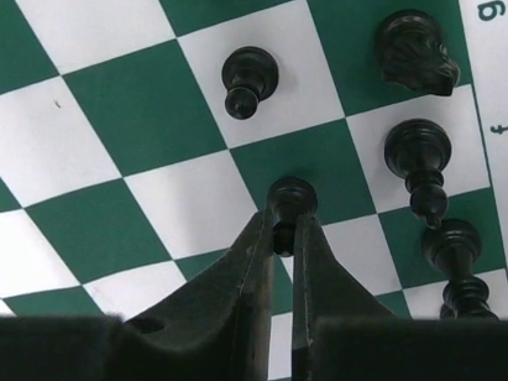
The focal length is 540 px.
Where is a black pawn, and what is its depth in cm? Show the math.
Pixel: (251, 68)
Opposite edges: (225, 85), (276, 79)
Size in the image = sqrt((276 - 225)^2 + (85 - 79)^2) = 51 px
Physical size ≈ 1.4 cm
Depth = focal length * physical size / size in the image = 540 * 1.4 / 51 = 14.8 cm
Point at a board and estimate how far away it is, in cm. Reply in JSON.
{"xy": [21, 170], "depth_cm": 17.2}
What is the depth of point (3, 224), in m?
0.18
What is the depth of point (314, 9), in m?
0.14
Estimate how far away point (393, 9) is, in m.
0.14
